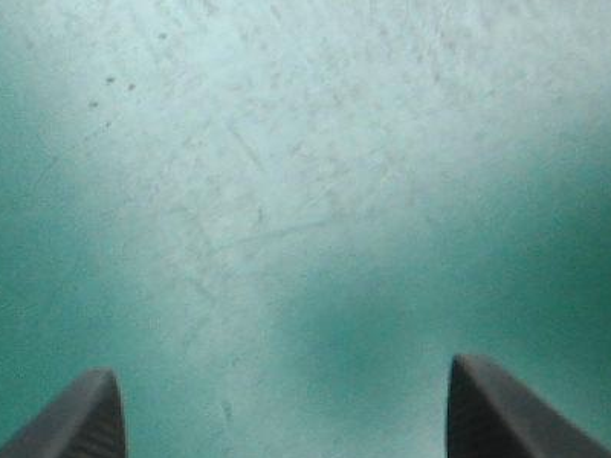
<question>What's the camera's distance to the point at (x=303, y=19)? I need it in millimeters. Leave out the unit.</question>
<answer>316</answer>
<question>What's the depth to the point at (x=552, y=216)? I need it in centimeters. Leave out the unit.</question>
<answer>26.1</answer>
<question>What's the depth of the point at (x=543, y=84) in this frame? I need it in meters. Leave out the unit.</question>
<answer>0.288</answer>
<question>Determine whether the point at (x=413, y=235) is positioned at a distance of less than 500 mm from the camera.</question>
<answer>Yes</answer>
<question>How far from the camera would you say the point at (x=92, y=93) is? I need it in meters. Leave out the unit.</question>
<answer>0.306</answer>
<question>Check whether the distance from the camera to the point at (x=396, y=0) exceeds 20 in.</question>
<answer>No</answer>
